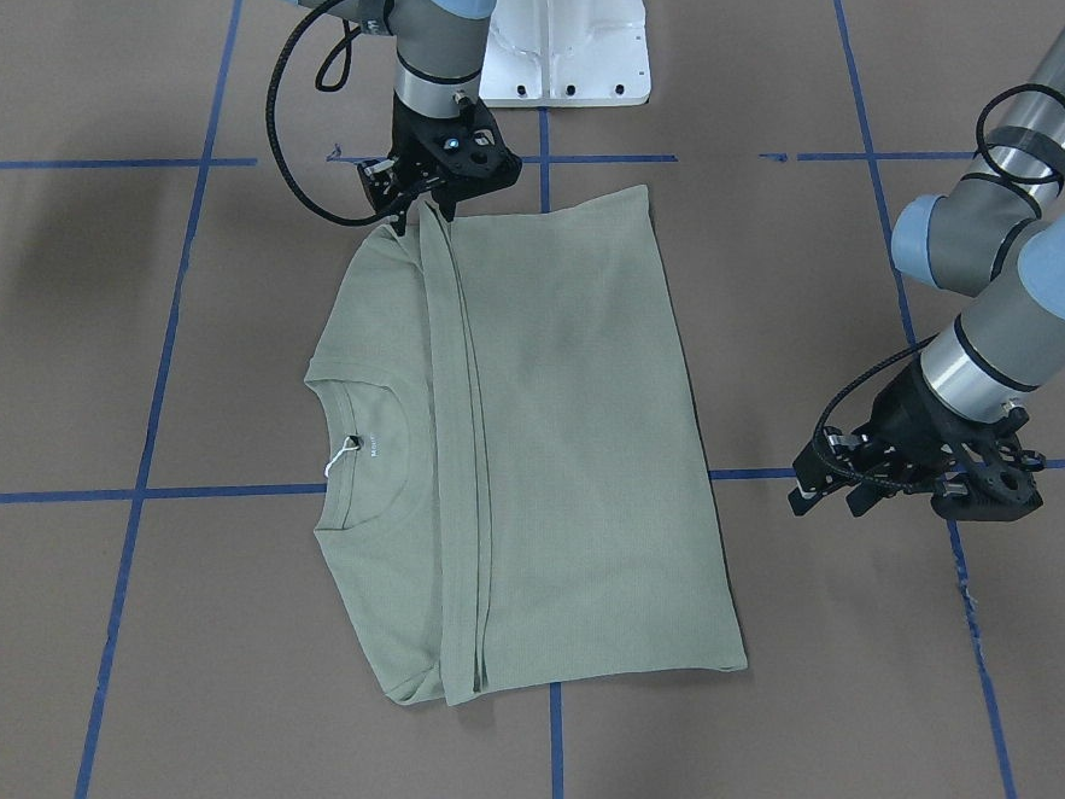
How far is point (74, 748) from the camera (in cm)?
71.8
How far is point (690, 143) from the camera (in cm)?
101.9
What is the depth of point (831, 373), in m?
0.89
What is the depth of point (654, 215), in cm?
96.6
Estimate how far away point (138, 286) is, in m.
0.91
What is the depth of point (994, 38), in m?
1.12
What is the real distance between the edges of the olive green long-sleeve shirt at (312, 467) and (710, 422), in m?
0.40
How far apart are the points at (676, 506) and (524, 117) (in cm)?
51.8
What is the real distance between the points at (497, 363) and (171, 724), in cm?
44.0
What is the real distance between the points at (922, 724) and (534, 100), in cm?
79.8
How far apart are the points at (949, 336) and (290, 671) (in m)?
0.63
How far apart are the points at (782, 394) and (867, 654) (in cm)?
26.9
